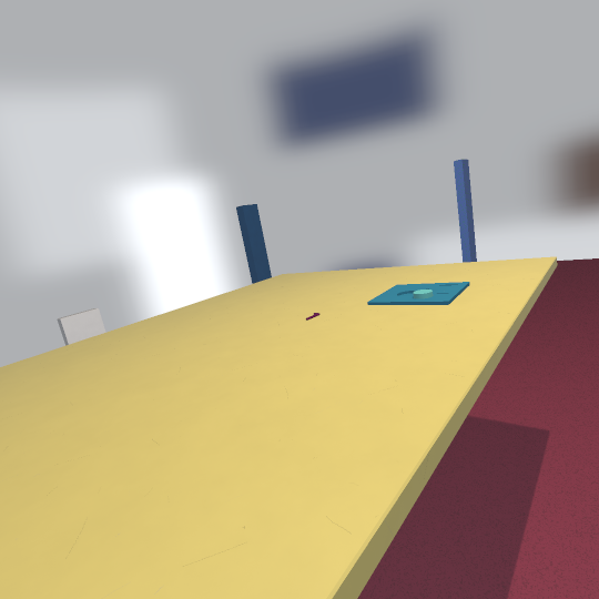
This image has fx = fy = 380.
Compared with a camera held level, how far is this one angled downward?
about 12 degrees

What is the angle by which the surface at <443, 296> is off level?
about 1 degree

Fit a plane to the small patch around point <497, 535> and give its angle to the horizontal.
about 0 degrees

